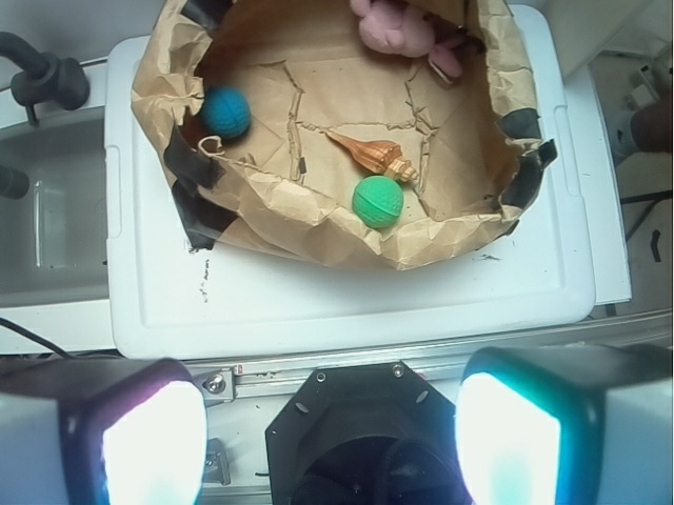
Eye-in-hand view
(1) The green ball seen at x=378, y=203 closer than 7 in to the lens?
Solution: No
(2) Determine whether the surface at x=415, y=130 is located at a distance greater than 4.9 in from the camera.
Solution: Yes
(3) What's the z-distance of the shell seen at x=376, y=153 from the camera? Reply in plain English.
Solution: As far as I can tell, the shell seen at x=376, y=153 is 10.7 in from the camera.
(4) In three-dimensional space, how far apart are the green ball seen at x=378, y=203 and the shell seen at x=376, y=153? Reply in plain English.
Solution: Measured in 3D, the distance from the green ball seen at x=378, y=203 to the shell seen at x=376, y=153 is 1.8 in.
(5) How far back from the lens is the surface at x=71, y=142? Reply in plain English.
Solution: The surface at x=71, y=142 is at a depth of 12.7 in.
